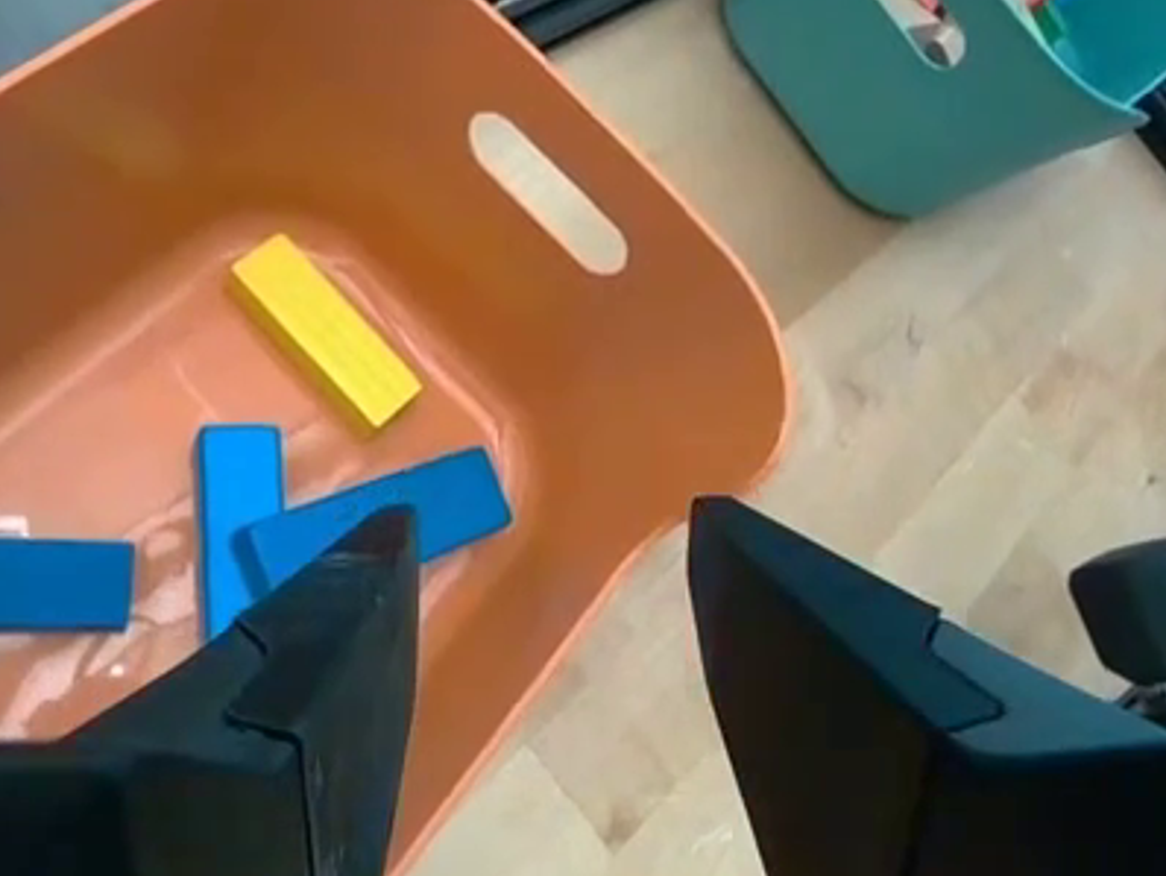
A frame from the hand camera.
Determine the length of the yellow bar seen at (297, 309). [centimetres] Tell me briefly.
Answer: 7.2 cm end to end.
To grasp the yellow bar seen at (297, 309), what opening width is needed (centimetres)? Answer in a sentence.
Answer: It's about 2.6 cm across.
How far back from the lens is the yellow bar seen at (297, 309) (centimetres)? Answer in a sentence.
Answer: It's 31.6 cm away.
